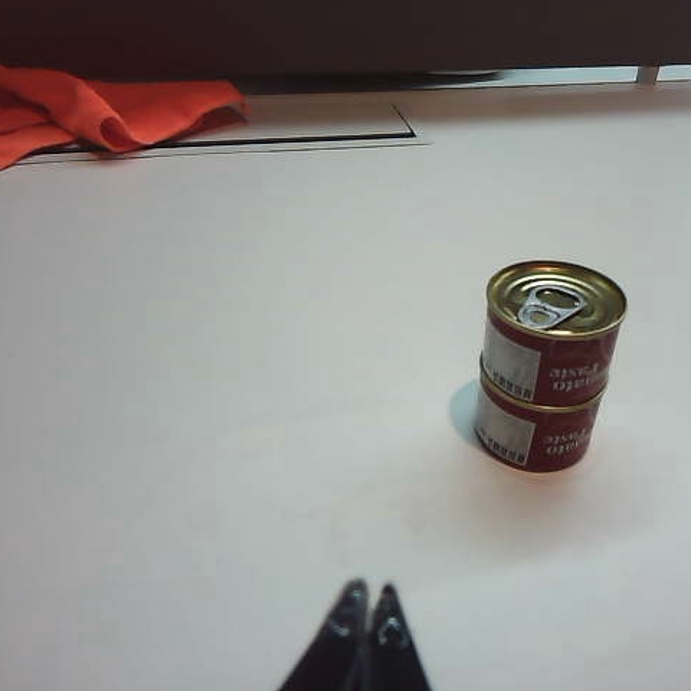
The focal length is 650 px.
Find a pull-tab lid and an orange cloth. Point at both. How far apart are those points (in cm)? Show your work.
Pull-tab lid: pixel (553, 298), depth ≈ 25.4 cm
Orange cloth: pixel (22, 111), depth ≈ 55.6 cm
Gap across the image ≈ 43.6 cm
Depth gap = 55.6 - 25.4 = 30.2 cm
Distance = √(gap across the image² + depth gap²) = √(43.6² + 30.2²) = 53.0 cm
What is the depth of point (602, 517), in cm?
26.2
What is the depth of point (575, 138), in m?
0.610
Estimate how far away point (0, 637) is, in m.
0.212
